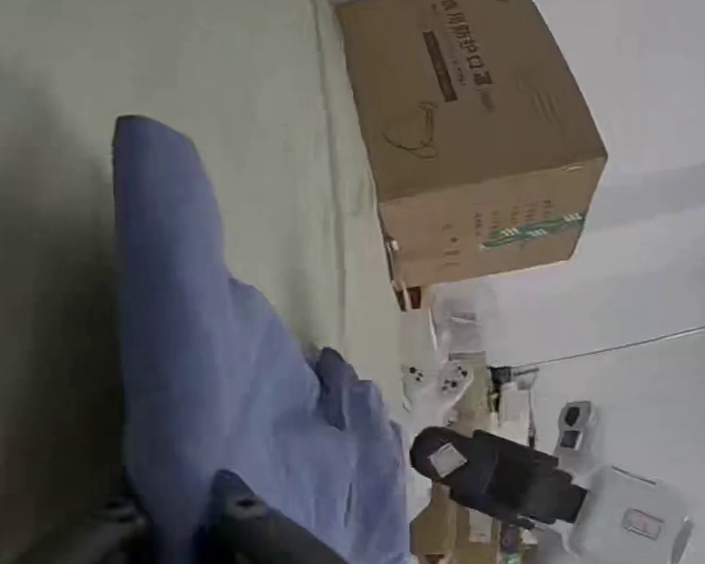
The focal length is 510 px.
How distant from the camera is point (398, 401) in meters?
0.900

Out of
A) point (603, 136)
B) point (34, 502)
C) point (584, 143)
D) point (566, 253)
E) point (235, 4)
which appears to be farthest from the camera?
point (603, 136)

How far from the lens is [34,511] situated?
0.339 feet

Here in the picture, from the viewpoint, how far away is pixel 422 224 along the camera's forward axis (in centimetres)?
114.5

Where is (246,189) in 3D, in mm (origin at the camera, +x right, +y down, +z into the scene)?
(-60, -53, 290)

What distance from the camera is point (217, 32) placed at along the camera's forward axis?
29.4cm

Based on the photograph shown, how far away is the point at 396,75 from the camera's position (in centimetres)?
113.2

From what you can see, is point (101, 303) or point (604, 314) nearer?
point (101, 303)

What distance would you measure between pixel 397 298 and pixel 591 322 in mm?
2230

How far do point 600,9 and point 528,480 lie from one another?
1.521 m

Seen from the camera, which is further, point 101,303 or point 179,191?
point 101,303

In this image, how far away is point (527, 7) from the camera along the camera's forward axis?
1118mm

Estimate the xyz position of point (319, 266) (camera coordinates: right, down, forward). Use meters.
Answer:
(-0.027, -0.013, 0.434)

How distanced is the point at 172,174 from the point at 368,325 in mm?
547

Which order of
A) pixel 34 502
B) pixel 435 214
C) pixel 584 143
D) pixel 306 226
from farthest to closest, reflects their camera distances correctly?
1. pixel 435 214
2. pixel 584 143
3. pixel 306 226
4. pixel 34 502

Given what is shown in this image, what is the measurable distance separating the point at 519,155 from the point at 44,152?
1000mm

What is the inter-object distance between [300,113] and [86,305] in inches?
14.94

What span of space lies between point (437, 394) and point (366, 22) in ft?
2.917

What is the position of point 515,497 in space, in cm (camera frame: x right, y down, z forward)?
(11.5, 13.8, 32.1)

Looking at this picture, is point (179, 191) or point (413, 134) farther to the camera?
point (413, 134)

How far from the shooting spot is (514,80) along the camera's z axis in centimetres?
106.1

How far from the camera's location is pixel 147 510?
0.290ft

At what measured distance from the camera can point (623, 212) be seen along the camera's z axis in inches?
89.30
